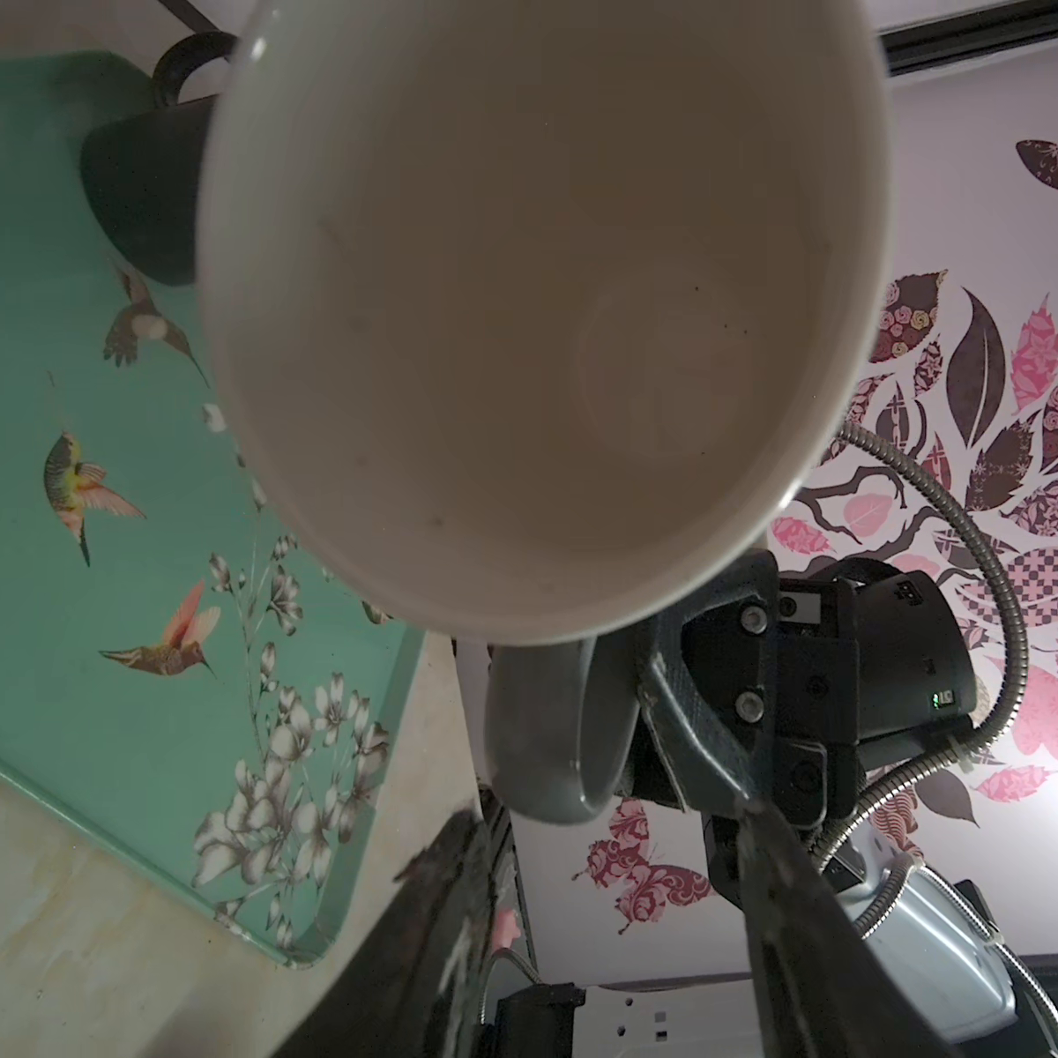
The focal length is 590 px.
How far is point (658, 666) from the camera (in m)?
0.109
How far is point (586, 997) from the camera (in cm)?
46.1
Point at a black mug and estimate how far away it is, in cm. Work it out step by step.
Location: (142, 156)
Edge pixels: (129, 261), (166, 52)
Size in the image = sqrt((166 - 129)^2 + (261 - 52)^2) = 212 px
Real size ≈ 11.7 cm
Distance from the camera = focal length * real size / size in the image = 590 * 11.7 / 212 = 32.6 cm
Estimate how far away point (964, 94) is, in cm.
65.6
